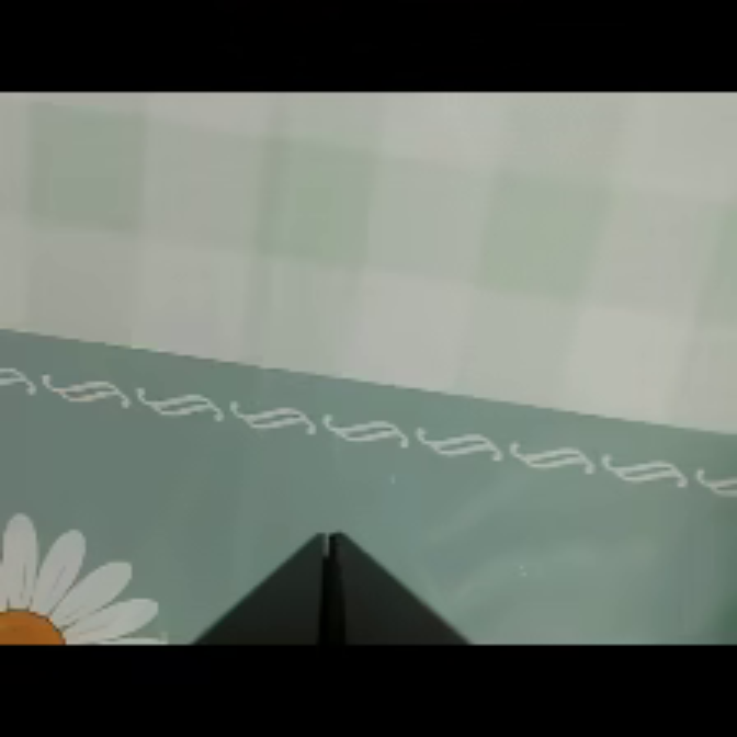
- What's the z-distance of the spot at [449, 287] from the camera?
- The camera is 0.276 m from the spot at [449, 287].
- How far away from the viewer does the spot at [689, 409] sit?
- 0.287 m.
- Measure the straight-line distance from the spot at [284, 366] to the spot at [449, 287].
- I get 0.067 m.
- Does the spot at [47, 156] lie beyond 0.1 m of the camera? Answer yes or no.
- yes
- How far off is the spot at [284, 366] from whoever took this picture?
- 0.284 m from the camera.
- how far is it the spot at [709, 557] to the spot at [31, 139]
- ~0.300 m
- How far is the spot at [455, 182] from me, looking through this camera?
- I'd say 0.267 m.
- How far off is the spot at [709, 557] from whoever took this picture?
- It's roughly 0.300 m from the lens.
